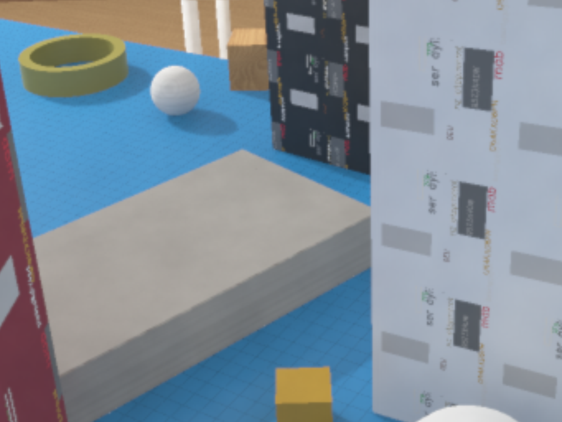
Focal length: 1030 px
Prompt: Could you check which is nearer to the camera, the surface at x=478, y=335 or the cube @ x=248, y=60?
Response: the surface at x=478, y=335

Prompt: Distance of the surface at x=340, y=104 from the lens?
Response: approximately 0.714m

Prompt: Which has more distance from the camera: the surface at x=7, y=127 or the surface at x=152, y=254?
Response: the surface at x=152, y=254

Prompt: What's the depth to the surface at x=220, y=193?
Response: approximately 0.636m

